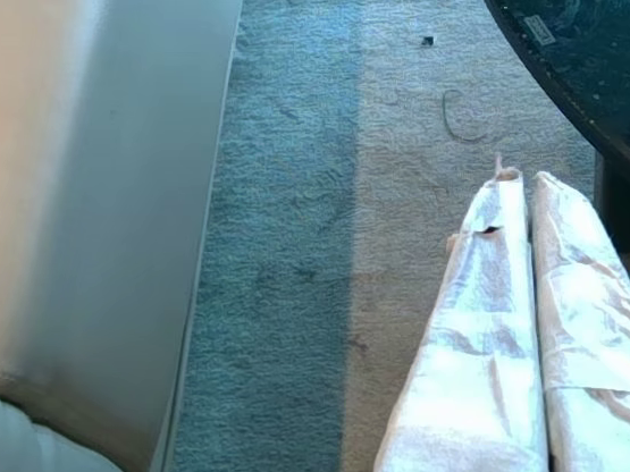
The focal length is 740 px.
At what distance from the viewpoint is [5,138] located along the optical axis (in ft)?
1.517

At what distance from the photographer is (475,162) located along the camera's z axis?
92.8cm

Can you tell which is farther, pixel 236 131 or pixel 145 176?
pixel 236 131

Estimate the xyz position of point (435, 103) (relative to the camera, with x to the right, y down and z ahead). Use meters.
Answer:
(0.164, -0.179, 0.992)

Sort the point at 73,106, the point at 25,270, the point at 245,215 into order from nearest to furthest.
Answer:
the point at 25,270
the point at 73,106
the point at 245,215

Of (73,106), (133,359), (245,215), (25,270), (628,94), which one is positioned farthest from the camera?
(245,215)

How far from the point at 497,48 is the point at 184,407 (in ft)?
2.077

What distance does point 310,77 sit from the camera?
3.453 feet

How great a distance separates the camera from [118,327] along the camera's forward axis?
51.7 centimetres

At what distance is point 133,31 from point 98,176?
0.127 meters

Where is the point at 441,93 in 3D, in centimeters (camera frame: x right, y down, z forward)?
(17.2, -19.4, 99.8)

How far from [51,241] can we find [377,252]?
0.485m

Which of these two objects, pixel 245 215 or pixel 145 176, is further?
pixel 245 215

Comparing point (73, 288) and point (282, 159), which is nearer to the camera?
point (73, 288)

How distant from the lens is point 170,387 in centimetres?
61.7

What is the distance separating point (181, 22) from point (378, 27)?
0.486 meters

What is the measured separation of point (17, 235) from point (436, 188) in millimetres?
573

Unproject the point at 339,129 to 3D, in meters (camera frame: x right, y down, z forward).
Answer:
(0.036, -0.140, 0.993)

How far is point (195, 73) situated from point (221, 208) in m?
0.282

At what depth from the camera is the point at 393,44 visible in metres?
1.061

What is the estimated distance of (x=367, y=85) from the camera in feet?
3.374

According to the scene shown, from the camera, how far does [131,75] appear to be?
21.85 inches

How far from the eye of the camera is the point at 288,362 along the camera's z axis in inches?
32.65
